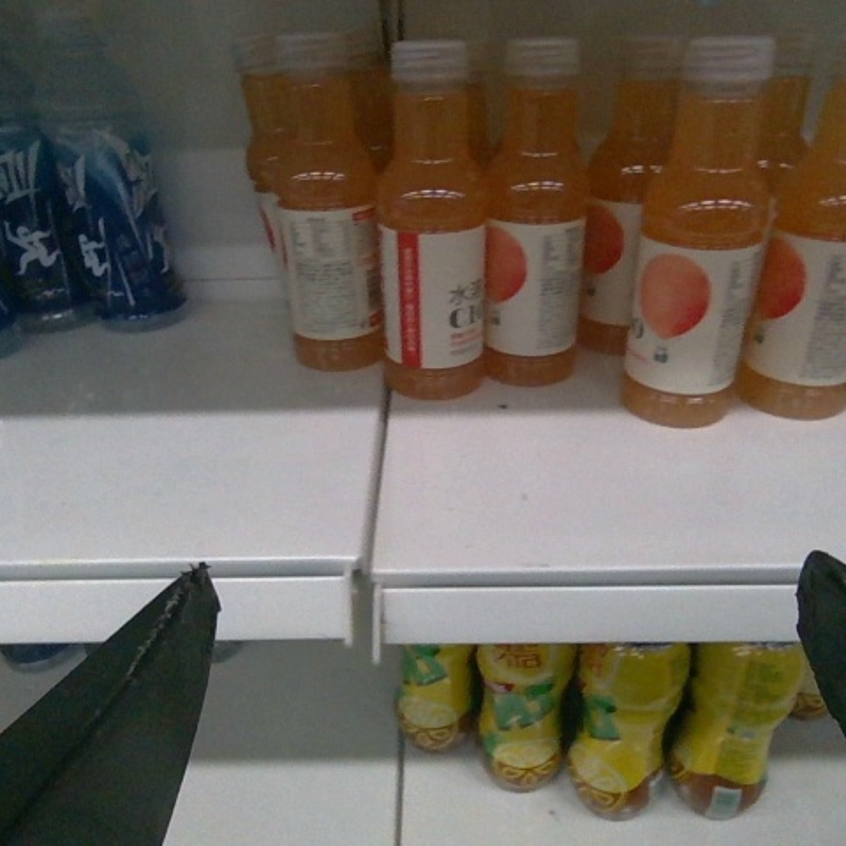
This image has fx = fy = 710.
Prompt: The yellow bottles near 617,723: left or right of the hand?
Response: For the yellow bottles near 617,723, it's right.

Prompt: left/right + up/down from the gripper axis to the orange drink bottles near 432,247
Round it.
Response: Shift 1 centimetre left and 3 centimetres down.

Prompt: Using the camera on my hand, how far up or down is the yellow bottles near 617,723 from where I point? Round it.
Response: 31 centimetres down relative to the gripper axis.

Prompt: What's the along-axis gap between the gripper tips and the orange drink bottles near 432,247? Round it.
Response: It's 31 centimetres.

